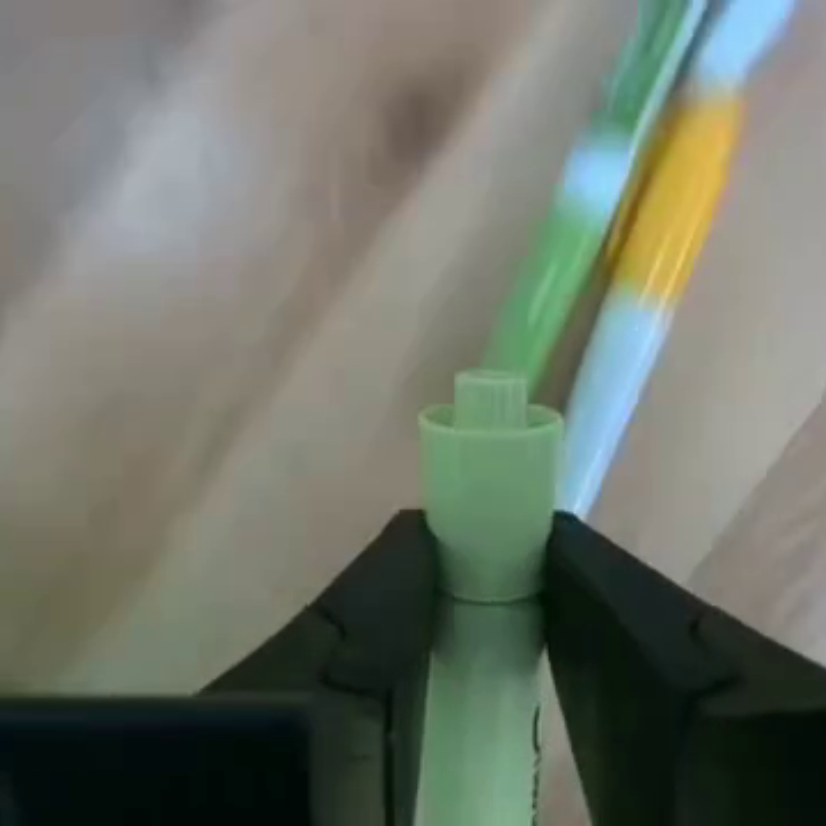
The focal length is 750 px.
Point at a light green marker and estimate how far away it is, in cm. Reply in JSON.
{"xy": [558, 265], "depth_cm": 12.6}
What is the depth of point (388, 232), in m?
0.13
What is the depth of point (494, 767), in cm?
9.8
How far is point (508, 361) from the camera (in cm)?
13.1
